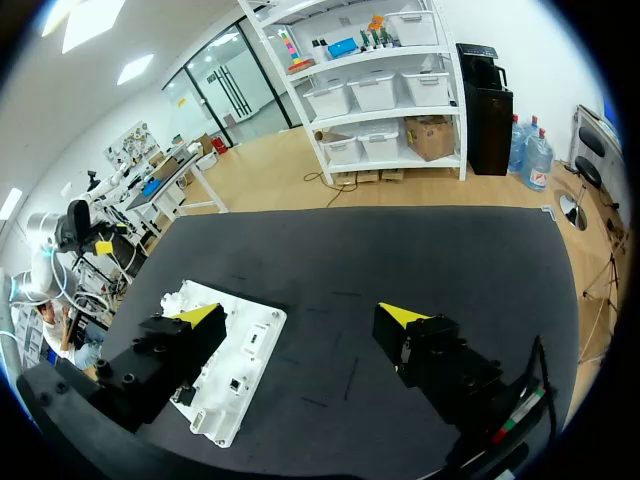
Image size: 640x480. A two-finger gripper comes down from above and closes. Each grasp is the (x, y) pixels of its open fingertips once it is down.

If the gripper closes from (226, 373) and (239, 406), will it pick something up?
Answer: No

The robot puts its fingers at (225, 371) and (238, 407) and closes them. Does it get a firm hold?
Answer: No

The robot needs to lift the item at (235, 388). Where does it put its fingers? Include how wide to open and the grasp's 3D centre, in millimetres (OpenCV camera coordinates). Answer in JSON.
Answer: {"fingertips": [[234, 367], [246, 405]], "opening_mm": 64, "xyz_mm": [-98, 215, 232]}

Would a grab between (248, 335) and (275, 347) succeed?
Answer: Yes

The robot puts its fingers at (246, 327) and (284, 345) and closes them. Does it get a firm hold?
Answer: Yes

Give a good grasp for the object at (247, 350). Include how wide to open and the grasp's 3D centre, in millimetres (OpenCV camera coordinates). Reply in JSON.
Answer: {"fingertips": [[247, 329], [278, 350]], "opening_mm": 67, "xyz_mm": [-68, 153, 275]}

